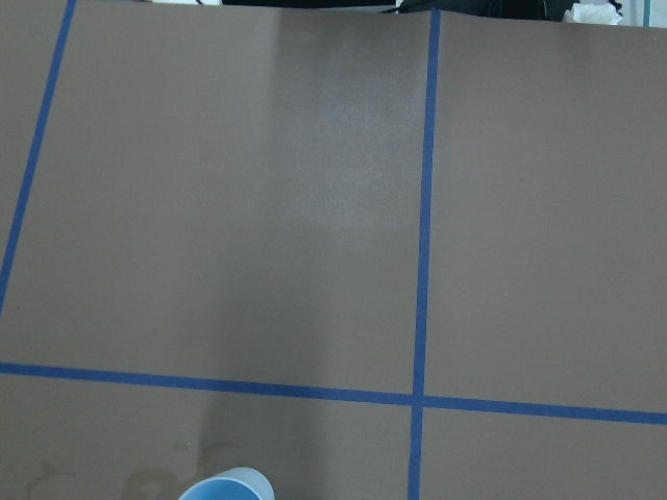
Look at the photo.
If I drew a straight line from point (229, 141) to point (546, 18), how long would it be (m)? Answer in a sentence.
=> I'd say 0.415 m.
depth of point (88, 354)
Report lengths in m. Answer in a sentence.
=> That's 0.443 m.
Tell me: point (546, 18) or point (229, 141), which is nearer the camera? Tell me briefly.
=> Point (229, 141), it seems.
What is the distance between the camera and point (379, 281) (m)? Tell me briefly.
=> Maybe 0.453 m.
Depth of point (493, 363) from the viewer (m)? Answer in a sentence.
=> I'd say 0.436 m.
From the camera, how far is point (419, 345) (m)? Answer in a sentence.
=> Point (419, 345) sits about 0.440 m away.
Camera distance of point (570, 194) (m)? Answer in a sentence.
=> It's 0.468 m away.
